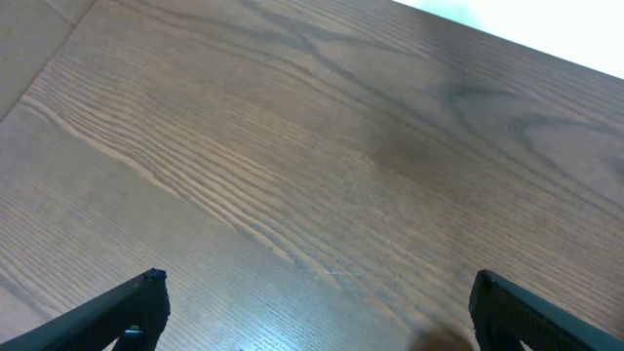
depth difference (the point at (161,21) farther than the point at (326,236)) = 10.3 centimetres
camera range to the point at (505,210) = 33.4 centimetres
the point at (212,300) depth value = 34.6 centimetres
